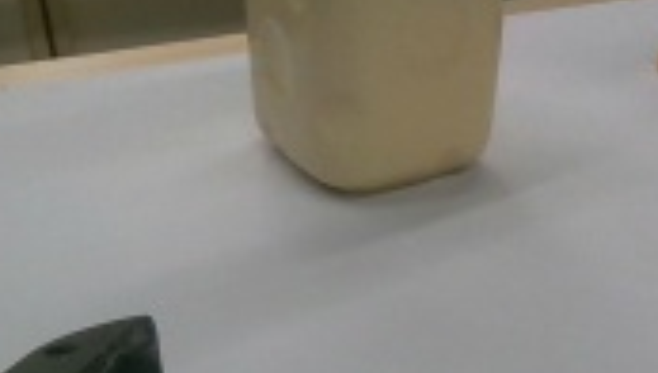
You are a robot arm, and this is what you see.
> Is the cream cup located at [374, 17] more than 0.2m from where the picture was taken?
Yes
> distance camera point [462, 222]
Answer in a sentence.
Seen from the camera, point [462, 222] lies at a depth of 0.308m.
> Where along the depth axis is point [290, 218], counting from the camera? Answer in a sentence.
The depth of point [290, 218] is 0.311m.
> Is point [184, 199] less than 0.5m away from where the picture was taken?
Yes
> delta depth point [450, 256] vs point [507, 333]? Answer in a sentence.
Seen from the camera, point [450, 256] lies further off than point [507, 333] by about 0.040m.
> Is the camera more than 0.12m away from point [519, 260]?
Yes
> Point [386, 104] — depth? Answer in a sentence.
Point [386, 104] is at a depth of 0.306m.
